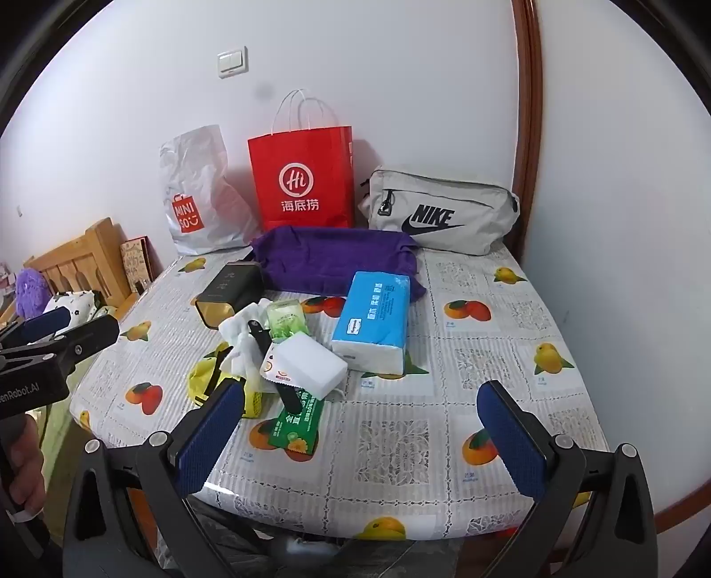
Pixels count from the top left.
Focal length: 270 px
- Give the depth of point (241,121) relative to the camera.
- 22.9 inches
- Give me the range from the camera to point (418,202).
- 22.6 inches
- How far does the camera sit from point (517,471)?
- 2.6 inches
- Which lies at a shorter distance from the camera: point (585,272) or point (149,415)?
- point (149,415)
- distance camera point (458,313)
- 17.2 inches
- What's the depth of point (540,105) in this frame?
- 18.4 inches
- Measure the straight-line distance from point (241,121) to point (458,313).
- 28.8 inches
